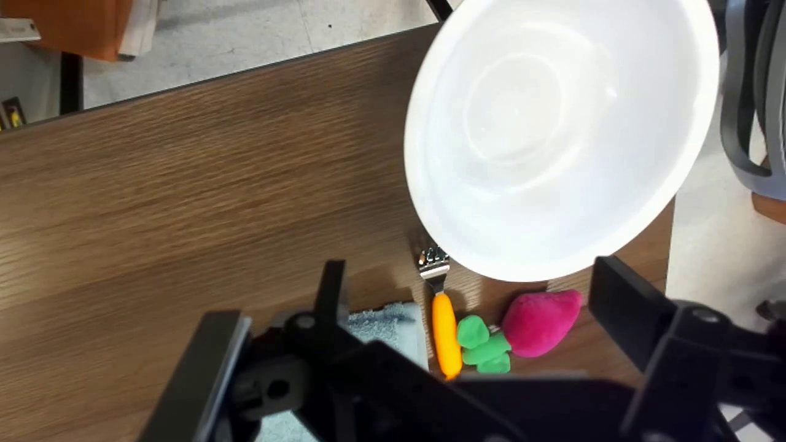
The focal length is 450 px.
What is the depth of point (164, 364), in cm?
34.2
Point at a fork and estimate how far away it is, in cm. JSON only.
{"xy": [432, 259], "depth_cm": 36.2}
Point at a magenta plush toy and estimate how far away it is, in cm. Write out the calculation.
Position in the image: (541, 315)
Endpoints: (501, 328), (574, 321)
Apparent size = √((574 − 501)² + (328 − 321)²) = 73 px
True size ≈ 6.1 cm
Distance = focal length × true size / apparent size = 450 × 6.1 / 73 = 37.6 cm
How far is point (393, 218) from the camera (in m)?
0.341
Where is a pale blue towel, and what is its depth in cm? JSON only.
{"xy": [391, 324], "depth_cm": 36.5}
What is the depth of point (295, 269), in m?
0.337
